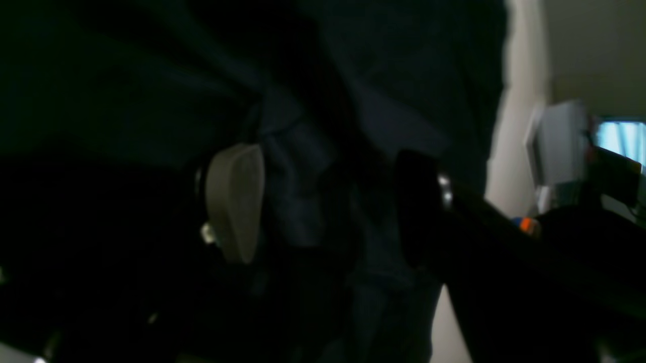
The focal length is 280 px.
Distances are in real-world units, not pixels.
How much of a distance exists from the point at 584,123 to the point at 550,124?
0.057m

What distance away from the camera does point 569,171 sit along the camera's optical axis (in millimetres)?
464

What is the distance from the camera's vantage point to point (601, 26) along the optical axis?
35.7 cm

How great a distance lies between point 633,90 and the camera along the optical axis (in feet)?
1.278

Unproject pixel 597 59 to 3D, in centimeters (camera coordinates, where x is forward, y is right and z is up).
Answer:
(38.5, 38.8, 17.4)

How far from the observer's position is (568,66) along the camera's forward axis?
1.349 feet

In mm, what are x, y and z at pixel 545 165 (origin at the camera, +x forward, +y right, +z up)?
(461, 372, 27)

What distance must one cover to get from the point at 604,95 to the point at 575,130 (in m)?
0.061

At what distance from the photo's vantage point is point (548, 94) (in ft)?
1.462

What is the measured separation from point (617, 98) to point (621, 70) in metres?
0.047

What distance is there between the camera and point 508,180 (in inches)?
15.35

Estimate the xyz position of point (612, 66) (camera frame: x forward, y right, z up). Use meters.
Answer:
(0.382, 0.407, 0.163)

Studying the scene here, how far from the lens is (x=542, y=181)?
0.474 m

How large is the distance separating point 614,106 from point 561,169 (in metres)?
0.115

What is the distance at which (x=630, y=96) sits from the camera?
397mm

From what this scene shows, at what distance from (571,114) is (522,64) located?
14.5cm

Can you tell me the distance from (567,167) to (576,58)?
0.173m

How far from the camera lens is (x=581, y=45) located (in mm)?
383
